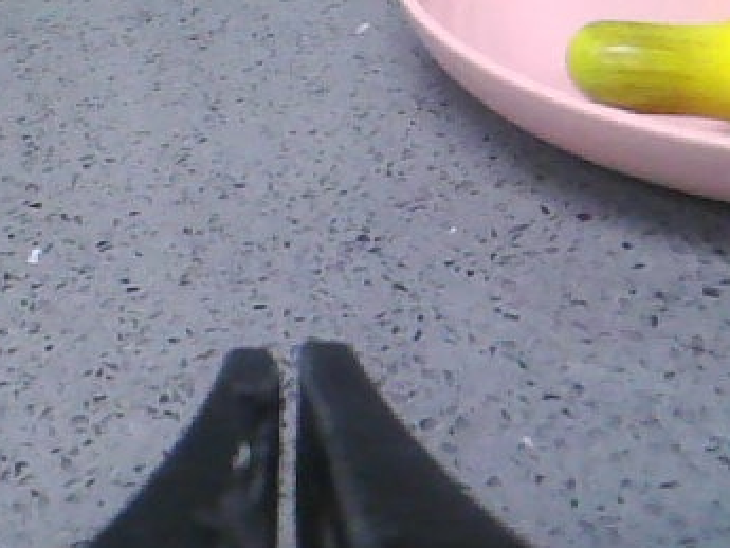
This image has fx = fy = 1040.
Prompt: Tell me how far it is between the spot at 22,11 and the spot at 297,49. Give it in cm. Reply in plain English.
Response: About 9.2cm apart.

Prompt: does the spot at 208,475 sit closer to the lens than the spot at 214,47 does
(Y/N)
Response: Y

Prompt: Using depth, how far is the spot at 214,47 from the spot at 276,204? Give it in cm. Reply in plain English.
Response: About 7.8cm, straight-line.

